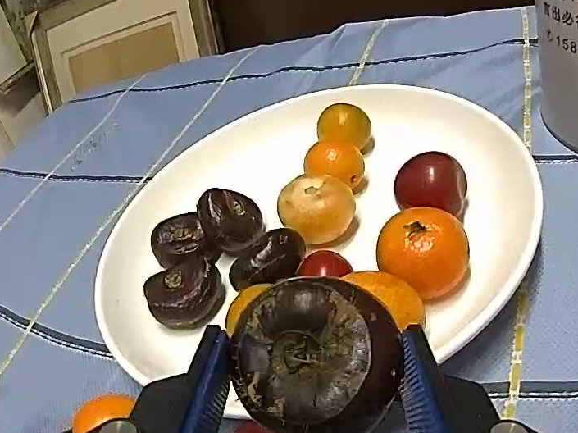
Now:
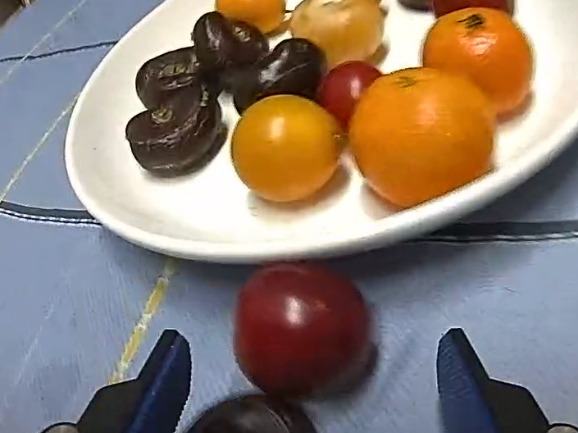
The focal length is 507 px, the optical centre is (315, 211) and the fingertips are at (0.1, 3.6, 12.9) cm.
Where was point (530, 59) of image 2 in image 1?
[464, 253]
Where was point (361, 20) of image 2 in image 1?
[334, 207]
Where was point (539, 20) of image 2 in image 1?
[485, 199]
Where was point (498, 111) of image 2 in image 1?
[434, 297]
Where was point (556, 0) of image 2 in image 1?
[500, 181]
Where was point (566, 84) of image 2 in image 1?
[499, 263]
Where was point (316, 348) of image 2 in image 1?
out of view
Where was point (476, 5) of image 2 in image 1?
[426, 202]
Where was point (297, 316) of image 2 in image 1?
out of view
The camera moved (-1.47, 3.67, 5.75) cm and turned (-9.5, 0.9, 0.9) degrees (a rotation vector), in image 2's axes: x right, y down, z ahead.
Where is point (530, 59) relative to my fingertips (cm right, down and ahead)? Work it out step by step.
Same point in image 1: (464, 253)
Lens distortion: too large to triangulate
Depth by eye ≈ 16.6 cm
Right of the camera ≈ 7.8 cm
Down from the camera ≈ -5.5 cm
From the fingertips = (right, down, depth) - fingertips = (7.8, -5.5, 16.6) - (0.1, 3.6, 12.9) = (7.7, -9.1, 3.7) cm
Would the fingertips close on that exact spot? no
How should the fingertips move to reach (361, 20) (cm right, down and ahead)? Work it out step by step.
Same point in image 1: (334, 207)
Lens distortion: too large to triangulate
Depth by eye ≈ 21.0 cm
Right of the camera ≈ 2.0 cm
Down from the camera ≈ -8.3 cm
From the fingertips = (right, down, depth) - fingertips = (2.0, -8.3, 21.0) - (0.1, 3.6, 12.9) = (1.9, -11.9, 8.1) cm
Would the fingertips close on that exact spot? no
